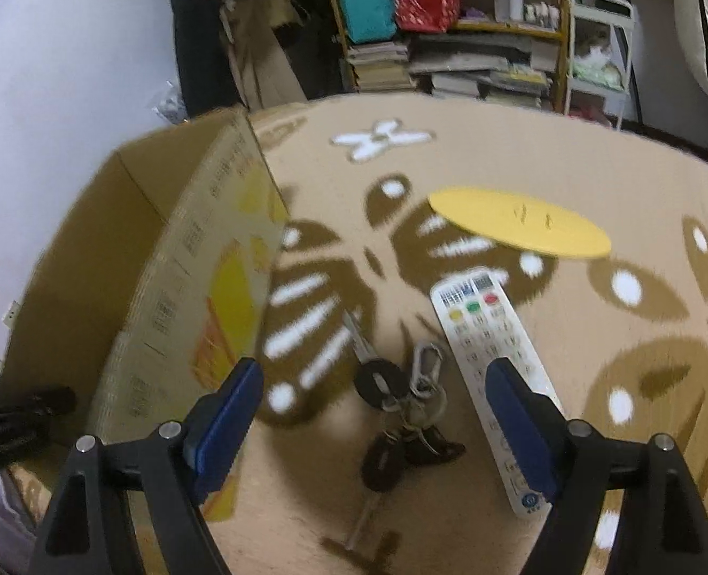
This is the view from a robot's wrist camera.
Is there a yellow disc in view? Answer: Yes.
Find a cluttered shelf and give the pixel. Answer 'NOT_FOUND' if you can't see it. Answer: (456,15)
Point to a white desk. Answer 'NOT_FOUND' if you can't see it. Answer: NOT_FOUND
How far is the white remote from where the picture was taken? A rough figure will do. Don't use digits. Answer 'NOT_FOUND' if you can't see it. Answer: Seventeen centimetres.
